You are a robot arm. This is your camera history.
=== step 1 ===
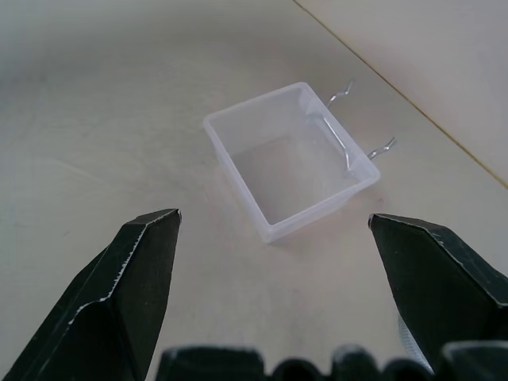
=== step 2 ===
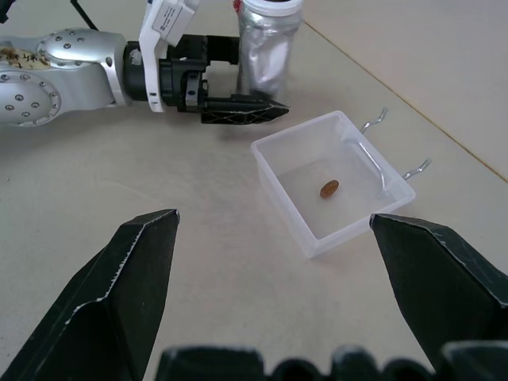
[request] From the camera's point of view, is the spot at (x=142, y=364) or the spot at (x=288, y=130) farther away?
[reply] The spot at (x=288, y=130).
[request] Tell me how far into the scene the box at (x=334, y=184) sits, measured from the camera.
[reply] 302 mm.
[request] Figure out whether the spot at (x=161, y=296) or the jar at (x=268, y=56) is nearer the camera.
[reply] The spot at (x=161, y=296).
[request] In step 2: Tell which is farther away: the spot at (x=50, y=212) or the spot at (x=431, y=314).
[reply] The spot at (x=50, y=212).
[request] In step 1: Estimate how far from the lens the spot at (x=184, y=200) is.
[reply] 232 mm.
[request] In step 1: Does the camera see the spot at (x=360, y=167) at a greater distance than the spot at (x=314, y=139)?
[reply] No.
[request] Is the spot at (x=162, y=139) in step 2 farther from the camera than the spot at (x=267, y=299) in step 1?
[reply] Yes.
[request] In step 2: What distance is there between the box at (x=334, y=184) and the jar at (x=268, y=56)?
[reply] 137 mm.
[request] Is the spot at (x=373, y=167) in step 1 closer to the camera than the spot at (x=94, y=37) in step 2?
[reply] Yes.
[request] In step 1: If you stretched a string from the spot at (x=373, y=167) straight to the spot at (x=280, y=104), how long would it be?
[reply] 88 mm.
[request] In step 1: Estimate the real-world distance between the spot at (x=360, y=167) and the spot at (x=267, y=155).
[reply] 73 mm.
